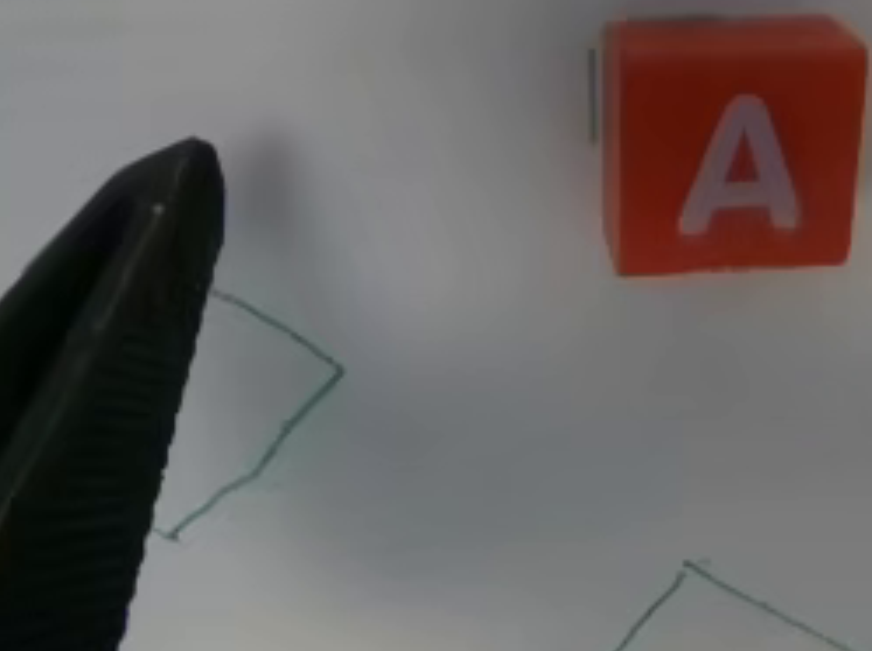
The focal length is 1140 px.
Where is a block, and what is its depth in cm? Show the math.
Position in the image: (737, 145)
Edge pixels: (604, 145), (859, 145)
Size in the image = 859 - 604 = 255 px
Physical size ≈ 3.1 cm
Depth = focal length * physical size / size in the image = 1140 * 3.1 / 255 = 13.9 cm
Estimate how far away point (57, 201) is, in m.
0.14
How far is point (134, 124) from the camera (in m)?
0.14
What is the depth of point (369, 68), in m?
0.14
